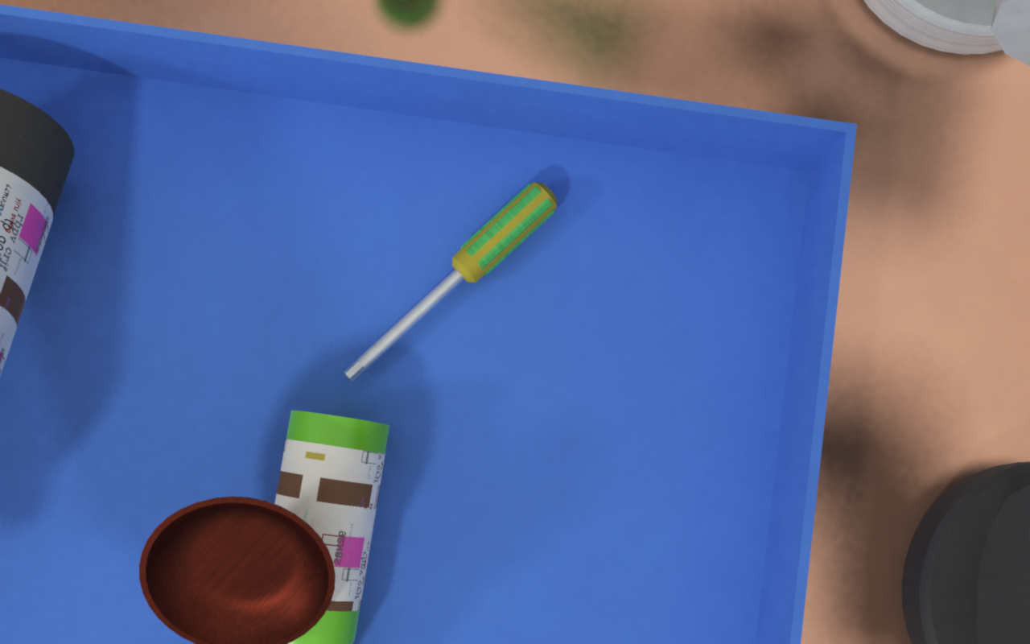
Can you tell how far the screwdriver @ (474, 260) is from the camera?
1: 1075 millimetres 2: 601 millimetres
2: 601 millimetres
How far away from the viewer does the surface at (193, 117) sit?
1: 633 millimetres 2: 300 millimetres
1: 633 millimetres
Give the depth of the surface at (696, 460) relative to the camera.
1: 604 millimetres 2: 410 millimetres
1: 604 millimetres
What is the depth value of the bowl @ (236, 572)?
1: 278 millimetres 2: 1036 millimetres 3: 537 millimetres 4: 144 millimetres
3: 537 millimetres
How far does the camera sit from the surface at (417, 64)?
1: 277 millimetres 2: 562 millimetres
2: 562 millimetres
